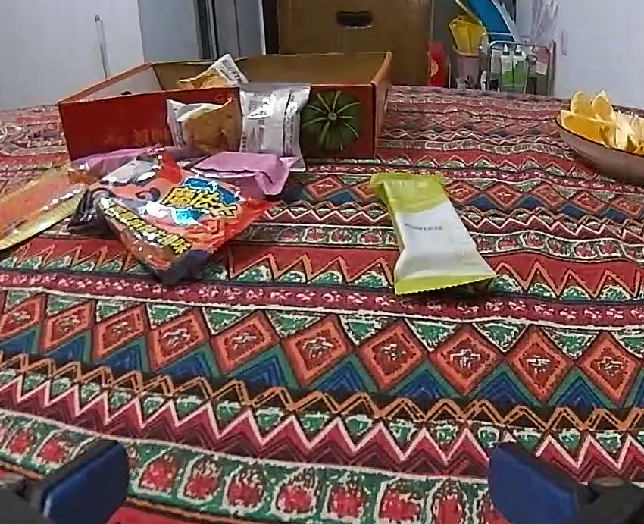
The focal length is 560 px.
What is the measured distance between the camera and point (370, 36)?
1332mm

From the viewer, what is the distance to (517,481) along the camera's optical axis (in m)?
0.111

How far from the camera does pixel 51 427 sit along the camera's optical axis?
22.5 centimetres

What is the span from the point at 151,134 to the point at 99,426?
1.236 feet

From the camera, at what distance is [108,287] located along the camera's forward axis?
0.331m

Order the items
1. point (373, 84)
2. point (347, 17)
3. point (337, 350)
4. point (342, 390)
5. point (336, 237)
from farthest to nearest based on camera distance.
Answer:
point (347, 17) > point (373, 84) > point (336, 237) > point (337, 350) > point (342, 390)

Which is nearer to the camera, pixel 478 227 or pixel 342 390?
pixel 342 390

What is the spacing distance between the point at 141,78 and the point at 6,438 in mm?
590

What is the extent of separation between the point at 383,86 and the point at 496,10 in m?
2.275

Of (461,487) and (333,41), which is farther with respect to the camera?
(333,41)

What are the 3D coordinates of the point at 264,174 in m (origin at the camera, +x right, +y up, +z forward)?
(-0.044, 0.068, 0.434)

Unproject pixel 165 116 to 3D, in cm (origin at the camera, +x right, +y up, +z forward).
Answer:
(-15.1, 14.4, 52.3)

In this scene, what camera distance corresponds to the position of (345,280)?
0.327 m

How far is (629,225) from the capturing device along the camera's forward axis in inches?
15.11

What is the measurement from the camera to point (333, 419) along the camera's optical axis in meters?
0.227

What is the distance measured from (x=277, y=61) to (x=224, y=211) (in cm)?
40.6

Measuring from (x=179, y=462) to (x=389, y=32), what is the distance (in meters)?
1.310

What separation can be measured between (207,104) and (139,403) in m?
0.341

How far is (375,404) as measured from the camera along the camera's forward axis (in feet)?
0.766

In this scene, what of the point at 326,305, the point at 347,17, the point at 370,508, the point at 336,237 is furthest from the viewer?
the point at 347,17

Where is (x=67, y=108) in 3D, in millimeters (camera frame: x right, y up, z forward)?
(-265, 166, 536)

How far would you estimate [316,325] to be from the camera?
287mm

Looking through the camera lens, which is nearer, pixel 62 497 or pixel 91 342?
pixel 62 497
